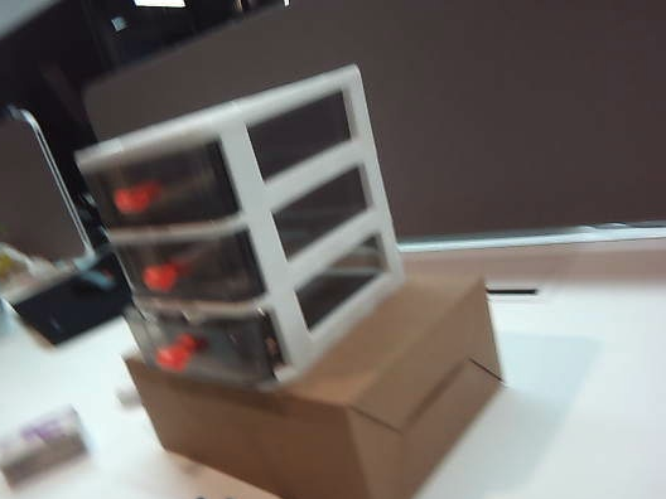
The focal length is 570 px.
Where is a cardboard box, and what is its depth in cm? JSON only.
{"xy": [344, 441], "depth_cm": 32.2}
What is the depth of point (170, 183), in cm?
33.2
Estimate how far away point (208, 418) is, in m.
0.421
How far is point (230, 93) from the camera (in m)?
0.824
